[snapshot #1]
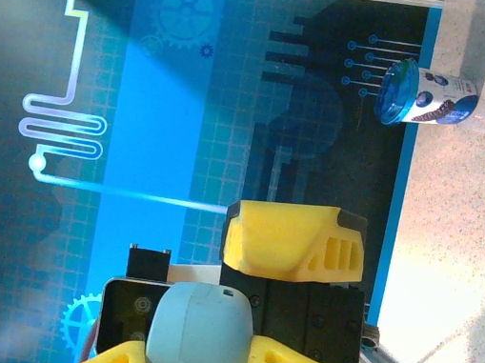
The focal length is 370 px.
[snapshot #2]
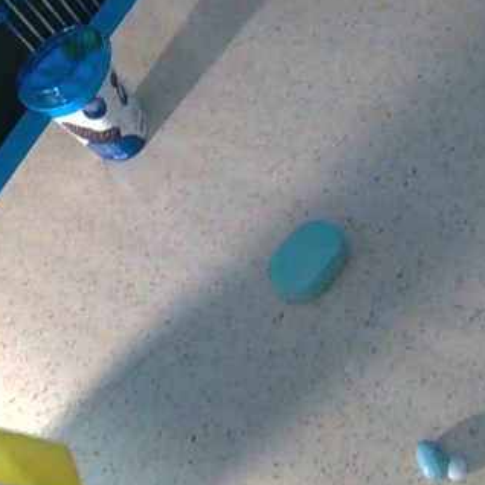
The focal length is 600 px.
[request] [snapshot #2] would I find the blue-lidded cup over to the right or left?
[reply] left
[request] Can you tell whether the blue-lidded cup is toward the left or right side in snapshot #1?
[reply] right
